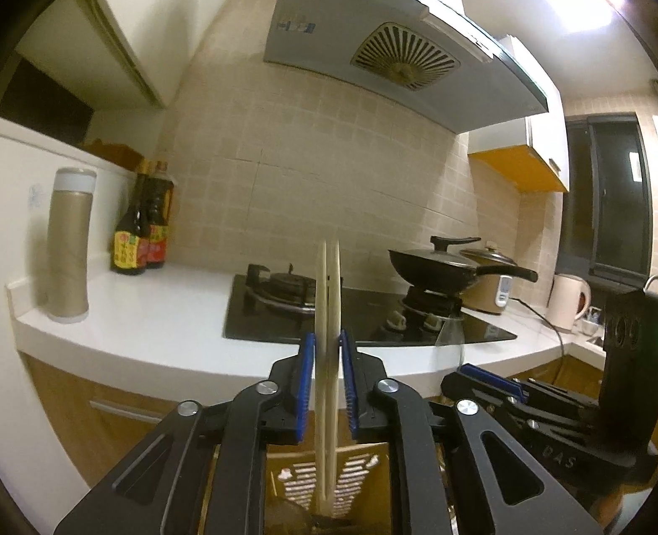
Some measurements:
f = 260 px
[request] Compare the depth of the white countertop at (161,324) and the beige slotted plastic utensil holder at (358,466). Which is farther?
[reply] white countertop
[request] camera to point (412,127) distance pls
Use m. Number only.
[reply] 0.909
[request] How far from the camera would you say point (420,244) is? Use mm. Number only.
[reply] 1004
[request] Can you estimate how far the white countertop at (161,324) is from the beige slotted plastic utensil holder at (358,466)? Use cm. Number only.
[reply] 31.6
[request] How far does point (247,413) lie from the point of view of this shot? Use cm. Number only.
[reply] 6.4
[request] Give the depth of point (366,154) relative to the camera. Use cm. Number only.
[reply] 87.0
